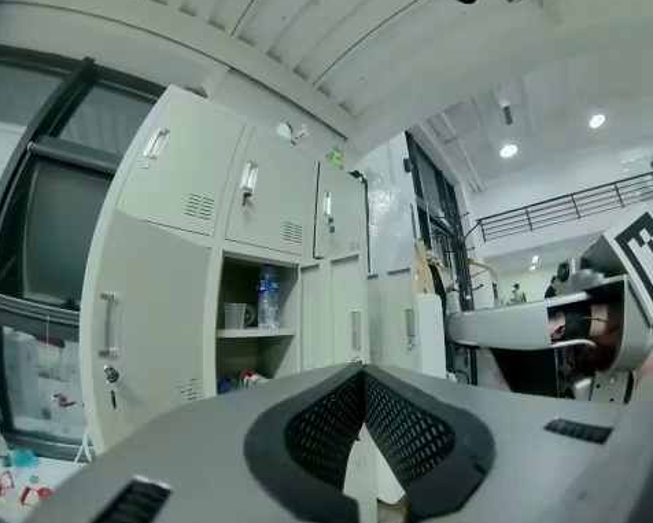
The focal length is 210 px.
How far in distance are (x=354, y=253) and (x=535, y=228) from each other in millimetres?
6338

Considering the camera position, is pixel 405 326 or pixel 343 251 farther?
pixel 343 251

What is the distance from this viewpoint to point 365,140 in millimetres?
1678

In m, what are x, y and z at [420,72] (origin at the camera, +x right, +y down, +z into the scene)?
(0.613, -1.393, 1.076)

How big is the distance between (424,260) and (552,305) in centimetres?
163.8

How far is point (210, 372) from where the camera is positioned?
1.517ft

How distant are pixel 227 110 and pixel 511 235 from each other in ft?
21.140

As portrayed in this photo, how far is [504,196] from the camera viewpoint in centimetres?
438.5

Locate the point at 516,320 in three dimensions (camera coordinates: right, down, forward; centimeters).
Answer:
(11.7, 3.9, 9.3)

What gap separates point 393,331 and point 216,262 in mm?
609

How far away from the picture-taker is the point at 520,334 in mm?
90

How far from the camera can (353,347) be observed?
1.622 ft

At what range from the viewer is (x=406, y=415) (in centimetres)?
6.3

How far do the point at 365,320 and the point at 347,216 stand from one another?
51.2 centimetres

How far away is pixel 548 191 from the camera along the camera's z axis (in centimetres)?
348.8

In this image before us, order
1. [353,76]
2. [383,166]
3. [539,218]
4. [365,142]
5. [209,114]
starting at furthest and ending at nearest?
[539,218], [383,166], [365,142], [353,76], [209,114]

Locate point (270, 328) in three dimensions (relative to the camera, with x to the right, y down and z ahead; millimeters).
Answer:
(-180, 212, 648)

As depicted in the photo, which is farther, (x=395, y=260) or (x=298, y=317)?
(x=395, y=260)

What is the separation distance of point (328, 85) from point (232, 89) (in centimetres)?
76.9

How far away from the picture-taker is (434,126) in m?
3.632

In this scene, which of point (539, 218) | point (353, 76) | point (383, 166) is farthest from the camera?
point (539, 218)

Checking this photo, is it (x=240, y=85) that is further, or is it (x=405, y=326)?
(x=240, y=85)

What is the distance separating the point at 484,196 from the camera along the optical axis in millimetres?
4817
